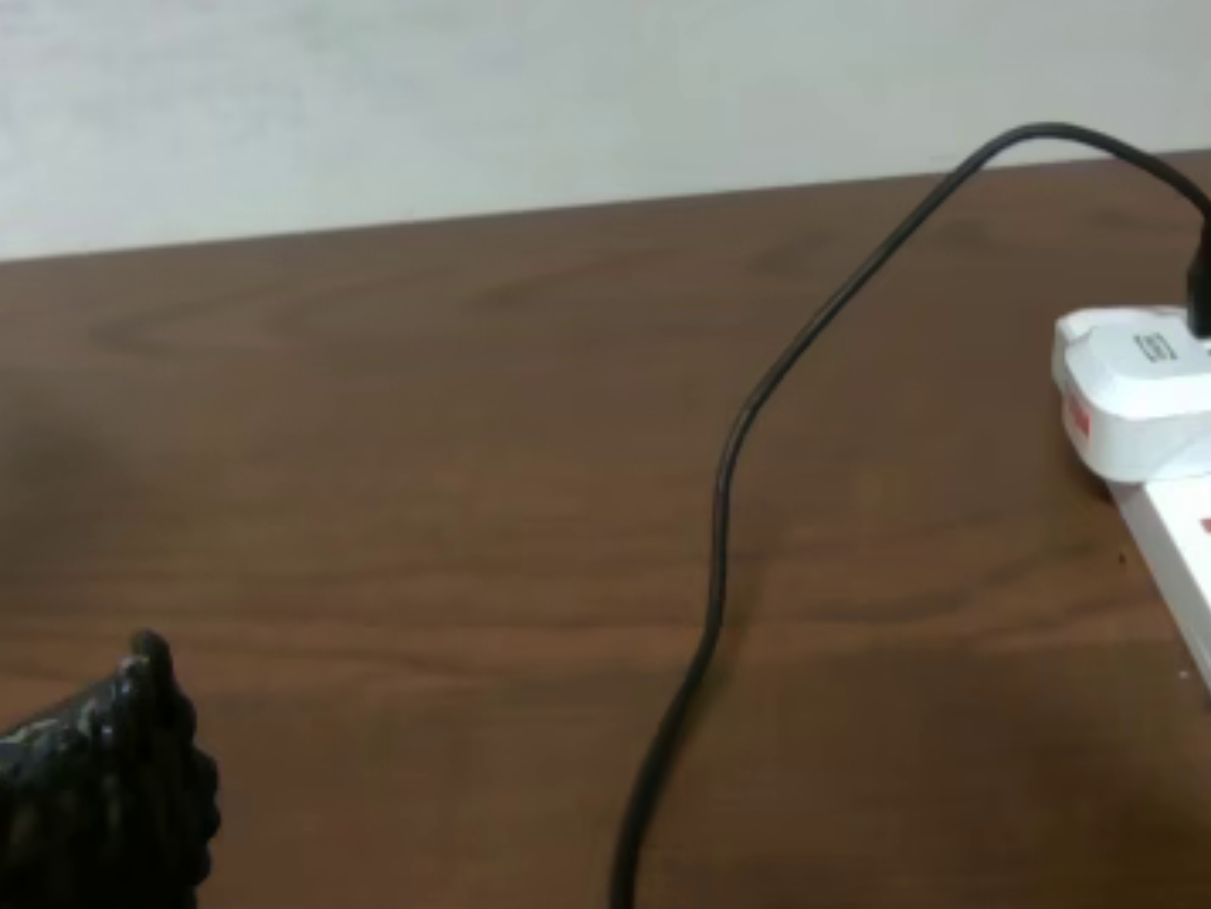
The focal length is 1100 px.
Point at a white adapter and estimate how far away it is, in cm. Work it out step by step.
Position in the image: (1182, 401)
Endpoints: (1182, 310), (1182, 473)
Size in pixels = 473 - 310 = 163 px
Real size: about 5.1 cm
Depth = focal length * real size / size in pixels = 1100 * 5.1 / 163 = 34.4 cm
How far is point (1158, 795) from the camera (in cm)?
27.4
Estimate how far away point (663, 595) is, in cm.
35.4
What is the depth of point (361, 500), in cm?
41.5
